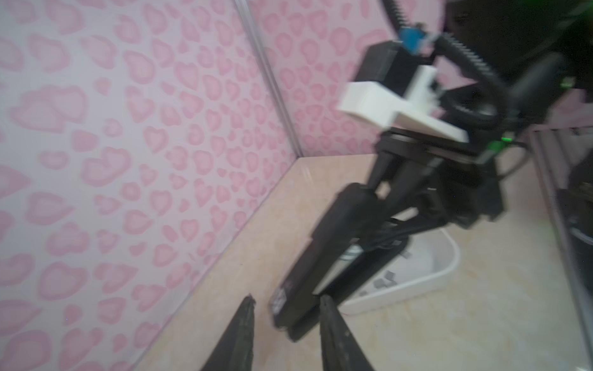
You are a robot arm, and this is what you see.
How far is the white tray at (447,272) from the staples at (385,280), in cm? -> 10.6cm.
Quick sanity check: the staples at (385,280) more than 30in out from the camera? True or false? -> False.
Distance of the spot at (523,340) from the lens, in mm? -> 306mm.
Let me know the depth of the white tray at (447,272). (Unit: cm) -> 35.4cm.
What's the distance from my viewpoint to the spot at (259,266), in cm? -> 56.3cm.
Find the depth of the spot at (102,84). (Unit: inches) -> 17.9in.
